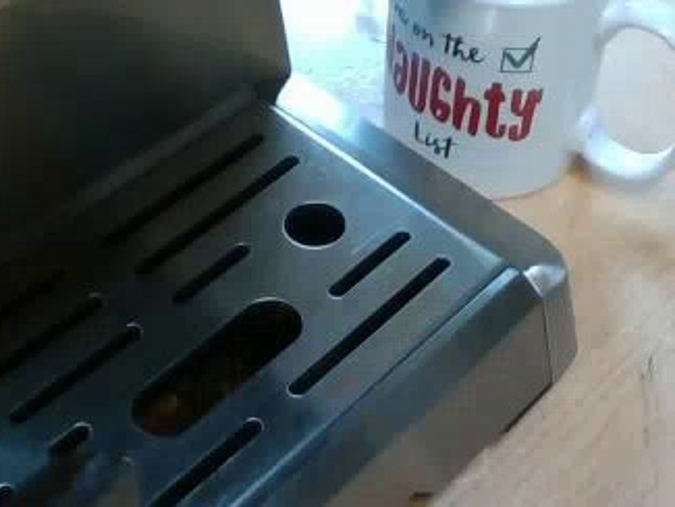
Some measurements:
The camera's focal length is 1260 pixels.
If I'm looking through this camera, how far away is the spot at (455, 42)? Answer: 41.8 cm
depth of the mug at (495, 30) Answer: 40.8 cm
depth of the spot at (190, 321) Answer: 35.8 cm
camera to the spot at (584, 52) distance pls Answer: 42.6 cm
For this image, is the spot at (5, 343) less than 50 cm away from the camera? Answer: yes
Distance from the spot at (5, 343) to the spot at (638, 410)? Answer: 19.9 cm
